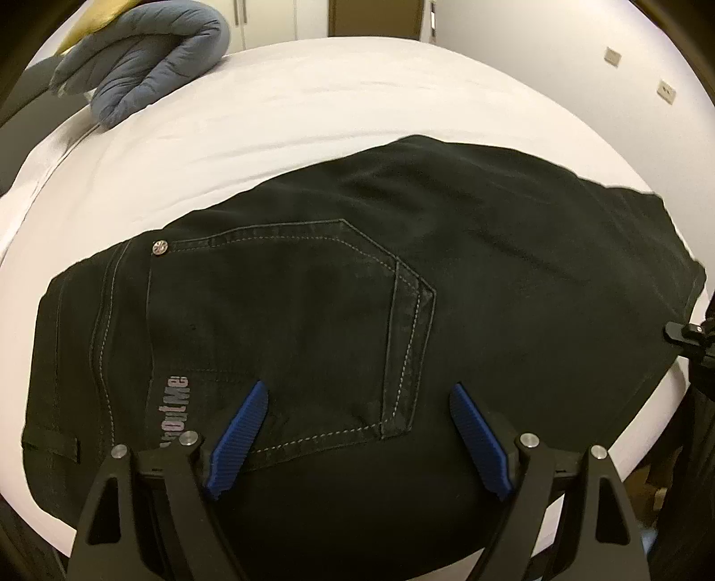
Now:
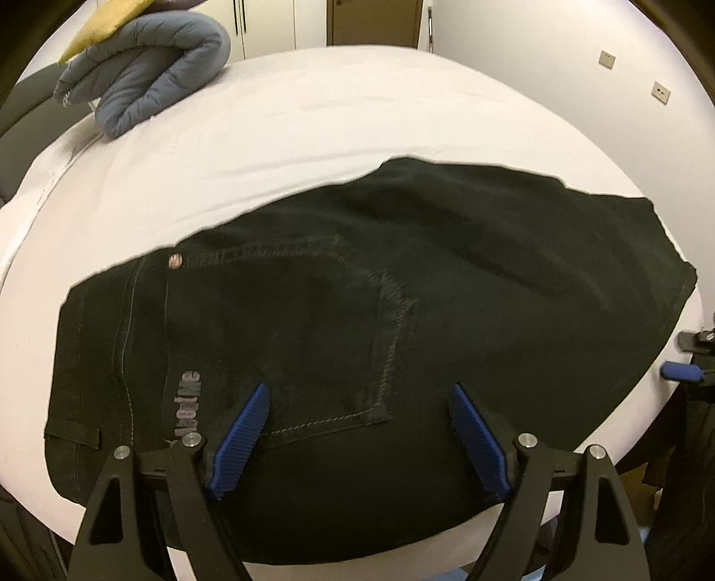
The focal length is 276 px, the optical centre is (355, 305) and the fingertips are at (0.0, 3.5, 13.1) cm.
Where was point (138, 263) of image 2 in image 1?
[120, 250]
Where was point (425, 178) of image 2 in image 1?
[437, 158]
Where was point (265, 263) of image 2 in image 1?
[261, 248]
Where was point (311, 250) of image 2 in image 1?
[314, 235]
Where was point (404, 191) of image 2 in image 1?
[415, 171]
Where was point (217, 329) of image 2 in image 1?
[207, 326]
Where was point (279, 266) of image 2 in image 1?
[277, 252]
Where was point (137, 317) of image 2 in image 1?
[118, 310]
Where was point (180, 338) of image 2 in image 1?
[165, 337]
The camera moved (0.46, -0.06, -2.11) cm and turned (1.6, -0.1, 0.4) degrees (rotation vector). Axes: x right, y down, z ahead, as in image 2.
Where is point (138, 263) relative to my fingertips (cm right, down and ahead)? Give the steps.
Same point in image 1: (120, 250)
Lens distortion: too large to triangulate
Depth ≈ 14.6 cm
Right of the camera ≈ -15.0 cm
Down from the camera ≈ -2.9 cm
Offset = (right, down, depth) − fingertips = (-15.0, -2.9, 14.6) − (0.0, 3.5, 13.1) = (-15.0, -6.4, 1.5) cm
Between the fingers? no
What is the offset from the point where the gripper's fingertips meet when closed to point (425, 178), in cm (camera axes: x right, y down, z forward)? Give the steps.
Same point in image 1: (437, 158)
Lens distortion: too large to triangulate
Depth ≈ 19.5 cm
Right of the camera ≈ 5.5 cm
Down from the camera ≈ -9.9 cm
Offset = (right, down, depth) − fingertips = (5.5, -9.9, 19.5) − (0.0, 3.5, 13.1) = (5.5, -13.4, 6.4) cm
Between the fingers? no
